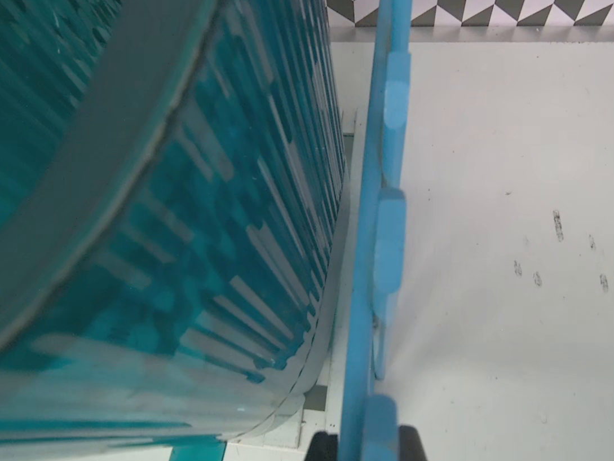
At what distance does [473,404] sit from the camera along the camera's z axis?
217mm

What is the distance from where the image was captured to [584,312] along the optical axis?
229 mm

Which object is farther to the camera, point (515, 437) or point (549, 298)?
point (549, 298)

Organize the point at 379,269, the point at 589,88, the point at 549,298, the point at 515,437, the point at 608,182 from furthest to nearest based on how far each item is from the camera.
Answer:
the point at 589,88
the point at 608,182
the point at 549,298
the point at 515,437
the point at 379,269

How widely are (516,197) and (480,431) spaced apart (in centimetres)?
14.8

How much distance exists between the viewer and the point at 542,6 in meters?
0.31

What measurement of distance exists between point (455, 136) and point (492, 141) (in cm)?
2.7

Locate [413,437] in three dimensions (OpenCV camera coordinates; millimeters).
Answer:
(22, 39, 77)

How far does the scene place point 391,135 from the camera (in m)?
0.08

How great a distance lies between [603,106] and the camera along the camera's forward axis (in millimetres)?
289

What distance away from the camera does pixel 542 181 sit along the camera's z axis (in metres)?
0.27

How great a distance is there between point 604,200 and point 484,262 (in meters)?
0.10

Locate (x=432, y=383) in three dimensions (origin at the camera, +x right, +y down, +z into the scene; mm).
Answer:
(75, 84, 223)

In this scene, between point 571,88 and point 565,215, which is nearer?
point 565,215

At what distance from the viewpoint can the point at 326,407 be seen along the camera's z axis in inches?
8.84

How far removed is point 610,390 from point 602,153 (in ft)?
0.52

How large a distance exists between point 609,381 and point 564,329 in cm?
3.3

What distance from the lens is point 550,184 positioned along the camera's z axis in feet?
0.88

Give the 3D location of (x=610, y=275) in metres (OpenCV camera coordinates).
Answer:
(0.195, 0.027, 0.236)

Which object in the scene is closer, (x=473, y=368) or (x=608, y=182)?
(x=473, y=368)

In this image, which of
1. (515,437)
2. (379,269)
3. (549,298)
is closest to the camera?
(379,269)

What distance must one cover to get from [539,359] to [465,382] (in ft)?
0.15

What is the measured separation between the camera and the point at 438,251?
25.6 cm
